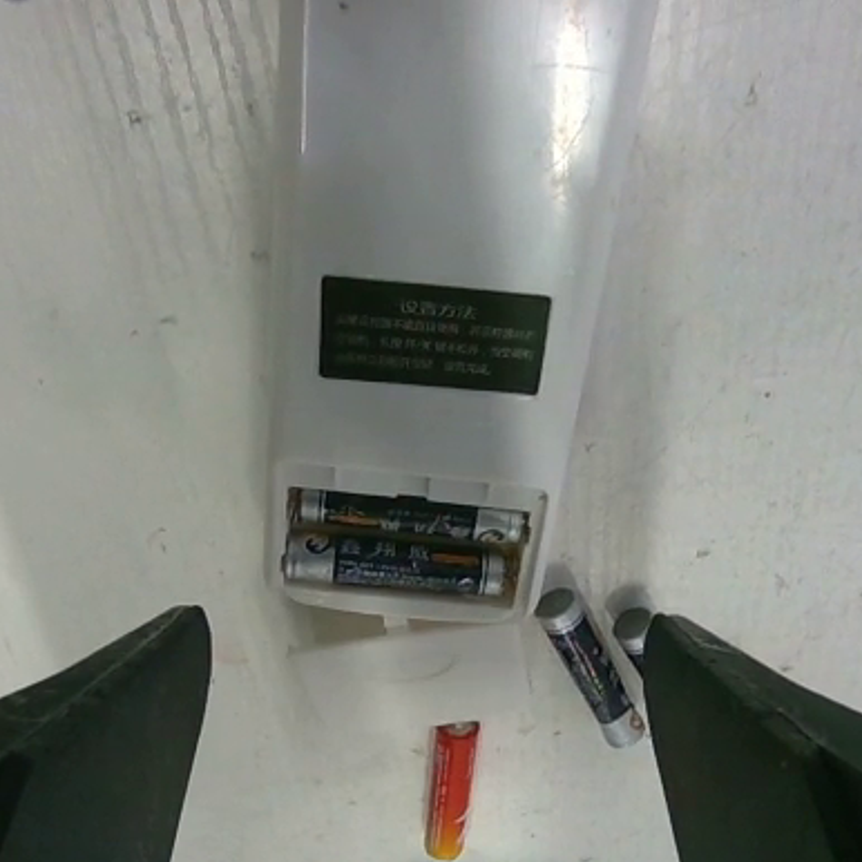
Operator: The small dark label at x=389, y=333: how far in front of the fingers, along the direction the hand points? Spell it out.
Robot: three centimetres
